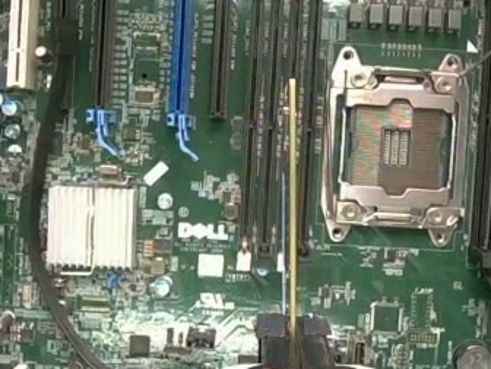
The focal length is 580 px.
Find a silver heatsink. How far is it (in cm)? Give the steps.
Pixel: (92, 226)
Endpoints: (47, 226), (135, 226)
Apparent size = 135 - 47 = 88 px
Actual size ~ 4.5 cm
Depth = focal length * actual size / apparent size = 580 * 4.5 / 88 = 29.7 cm
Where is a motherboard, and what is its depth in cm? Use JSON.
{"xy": [161, 154], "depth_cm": 30.6}
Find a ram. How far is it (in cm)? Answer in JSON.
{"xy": [310, 123], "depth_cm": 30.6}
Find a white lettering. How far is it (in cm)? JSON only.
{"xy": [199, 229], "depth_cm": 30.7}
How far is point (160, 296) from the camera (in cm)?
30.7
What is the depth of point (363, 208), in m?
0.305
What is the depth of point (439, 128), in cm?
30.7
